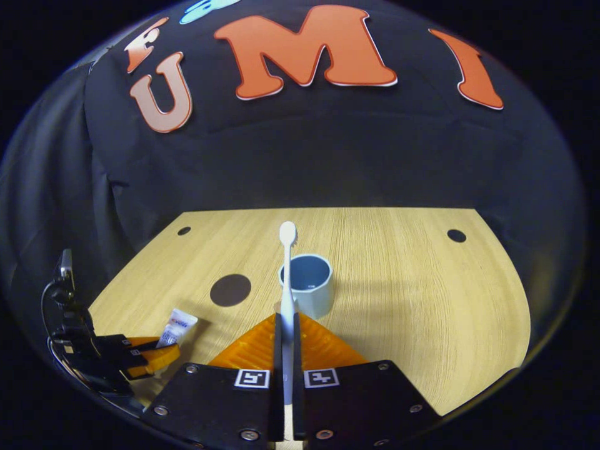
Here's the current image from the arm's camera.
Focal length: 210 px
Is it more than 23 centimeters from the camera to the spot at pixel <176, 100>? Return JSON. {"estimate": true}
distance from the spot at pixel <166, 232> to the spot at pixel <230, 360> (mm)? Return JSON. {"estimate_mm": 735}
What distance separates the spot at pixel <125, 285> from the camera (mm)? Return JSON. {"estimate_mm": 391}
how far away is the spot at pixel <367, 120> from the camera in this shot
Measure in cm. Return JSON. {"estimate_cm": 37.0}
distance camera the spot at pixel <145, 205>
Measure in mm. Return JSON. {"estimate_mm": 614}
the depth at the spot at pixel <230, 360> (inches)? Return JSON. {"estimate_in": 2.9}
